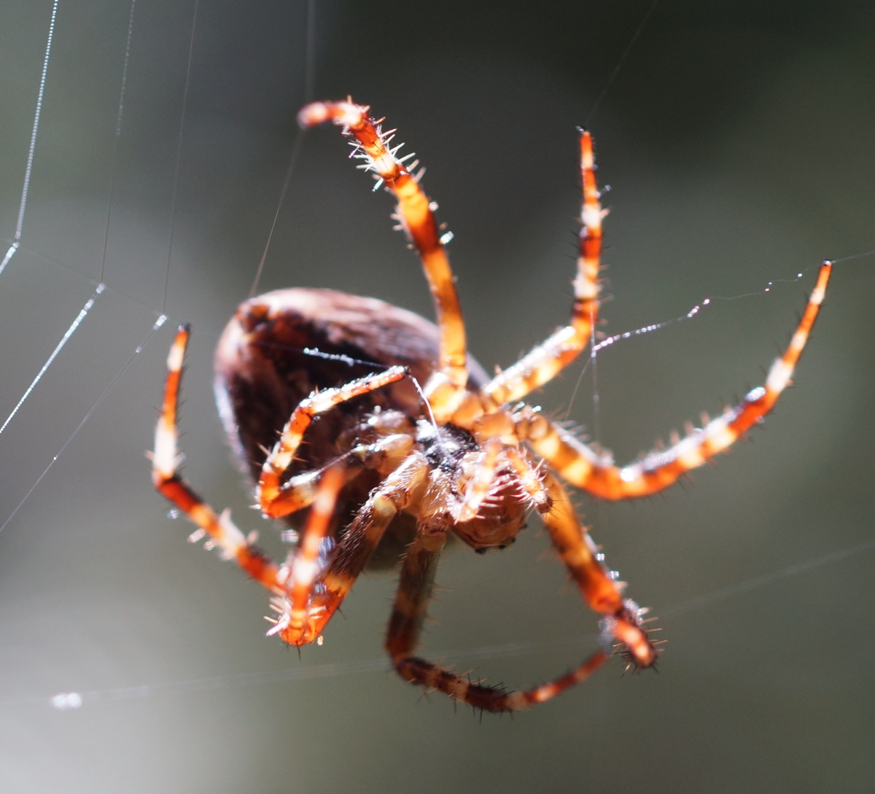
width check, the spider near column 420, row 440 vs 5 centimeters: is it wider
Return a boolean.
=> False
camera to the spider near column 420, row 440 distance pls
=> That's 37 millimeters.
